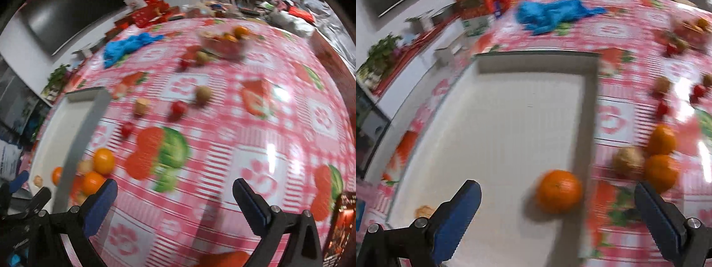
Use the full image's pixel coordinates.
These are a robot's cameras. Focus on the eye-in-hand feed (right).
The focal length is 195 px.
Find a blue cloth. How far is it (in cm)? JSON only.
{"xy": [552, 12], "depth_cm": 38.4}
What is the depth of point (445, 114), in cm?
24.5
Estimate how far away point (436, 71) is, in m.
1.399
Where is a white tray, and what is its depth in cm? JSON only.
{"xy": [504, 116], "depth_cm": 24.5}
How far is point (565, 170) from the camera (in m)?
0.194
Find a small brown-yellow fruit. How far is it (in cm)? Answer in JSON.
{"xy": [425, 211], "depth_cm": 15.6}
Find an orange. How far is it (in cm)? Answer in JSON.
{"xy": [559, 190], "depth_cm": 15.0}
